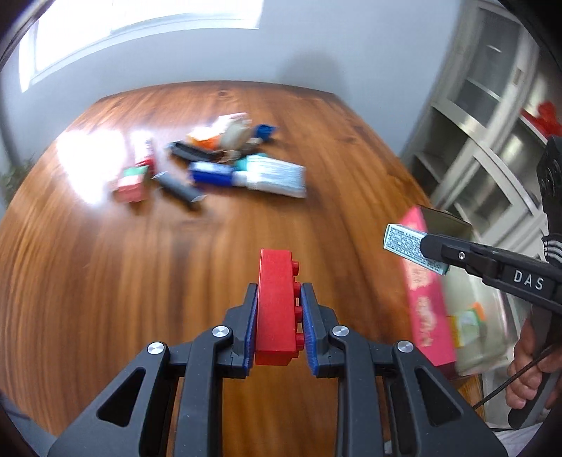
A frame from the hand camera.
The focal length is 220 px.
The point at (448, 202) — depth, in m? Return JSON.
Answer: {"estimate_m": 0.854}
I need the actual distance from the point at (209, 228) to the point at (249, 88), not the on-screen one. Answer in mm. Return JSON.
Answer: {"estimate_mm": 590}
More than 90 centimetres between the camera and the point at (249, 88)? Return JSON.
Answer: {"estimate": false}
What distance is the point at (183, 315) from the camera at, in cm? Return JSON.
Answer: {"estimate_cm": 18.7}
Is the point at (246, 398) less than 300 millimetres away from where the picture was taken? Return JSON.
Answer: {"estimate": true}
